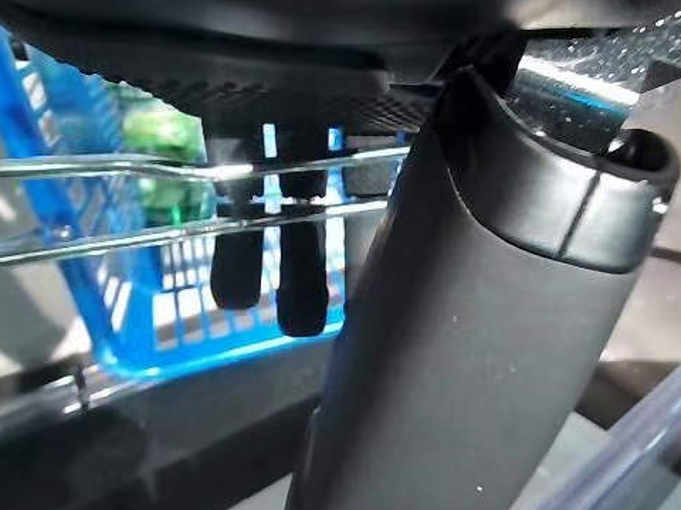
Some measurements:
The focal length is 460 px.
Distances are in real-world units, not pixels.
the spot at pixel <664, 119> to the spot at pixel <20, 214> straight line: 40.9 inches
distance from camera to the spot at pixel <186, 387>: 24.6 inches
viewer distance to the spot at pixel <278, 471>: 29.4 inches
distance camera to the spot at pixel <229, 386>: 25.9 inches
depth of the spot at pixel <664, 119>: 32.4 inches
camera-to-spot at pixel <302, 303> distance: 6.4 inches
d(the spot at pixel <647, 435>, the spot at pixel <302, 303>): 22.1 inches
